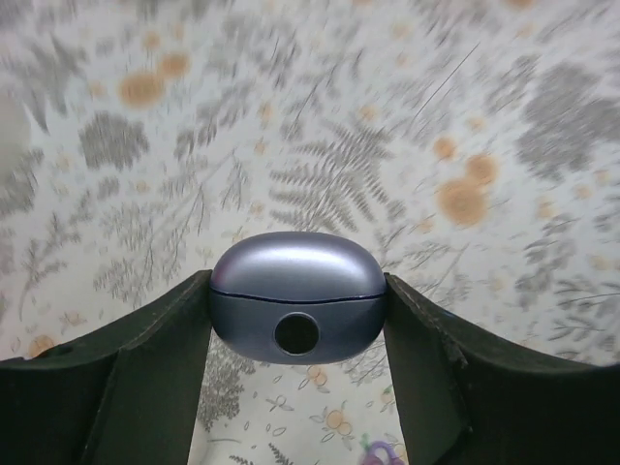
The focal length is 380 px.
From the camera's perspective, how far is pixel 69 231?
30.7 centimetres

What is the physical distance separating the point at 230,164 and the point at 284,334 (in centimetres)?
23.8

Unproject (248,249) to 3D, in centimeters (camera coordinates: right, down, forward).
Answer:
(-1.9, 0.5, 13.2)

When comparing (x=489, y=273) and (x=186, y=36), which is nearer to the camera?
(x=489, y=273)

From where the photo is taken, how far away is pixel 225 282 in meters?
0.127

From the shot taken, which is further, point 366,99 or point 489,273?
point 366,99

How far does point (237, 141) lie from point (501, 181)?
246 mm

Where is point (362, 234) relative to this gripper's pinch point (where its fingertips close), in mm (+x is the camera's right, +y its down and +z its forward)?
(53, -19, 175)

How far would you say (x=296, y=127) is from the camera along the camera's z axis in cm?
35.3

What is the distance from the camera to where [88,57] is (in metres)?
0.361

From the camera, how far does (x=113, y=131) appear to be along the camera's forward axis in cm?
33.8

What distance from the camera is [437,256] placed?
1.060 ft

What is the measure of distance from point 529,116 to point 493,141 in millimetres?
54

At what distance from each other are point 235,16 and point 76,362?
1.349ft

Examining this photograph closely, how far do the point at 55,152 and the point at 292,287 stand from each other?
0.308 meters

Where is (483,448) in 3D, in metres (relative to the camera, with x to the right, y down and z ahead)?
(0.033, 0.038, 0.068)

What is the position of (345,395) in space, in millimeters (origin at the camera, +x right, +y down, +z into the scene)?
(32, 119, 283)

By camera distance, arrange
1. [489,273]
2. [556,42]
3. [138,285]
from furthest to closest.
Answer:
1. [556,42]
2. [489,273]
3. [138,285]

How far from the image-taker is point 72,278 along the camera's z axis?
11.61 inches

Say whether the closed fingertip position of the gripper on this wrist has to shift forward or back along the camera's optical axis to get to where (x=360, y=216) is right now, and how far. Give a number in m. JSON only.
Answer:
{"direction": "forward", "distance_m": 0.180}

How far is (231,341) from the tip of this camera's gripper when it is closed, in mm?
35

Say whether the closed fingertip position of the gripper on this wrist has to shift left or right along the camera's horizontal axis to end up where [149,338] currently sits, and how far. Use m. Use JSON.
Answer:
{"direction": "left", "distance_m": 0.033}

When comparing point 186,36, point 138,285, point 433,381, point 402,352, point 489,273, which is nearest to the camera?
point 433,381

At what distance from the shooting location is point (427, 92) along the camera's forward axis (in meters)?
0.376

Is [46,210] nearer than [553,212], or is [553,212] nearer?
[46,210]

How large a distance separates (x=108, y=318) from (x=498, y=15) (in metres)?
0.496

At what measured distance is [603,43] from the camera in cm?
41.6
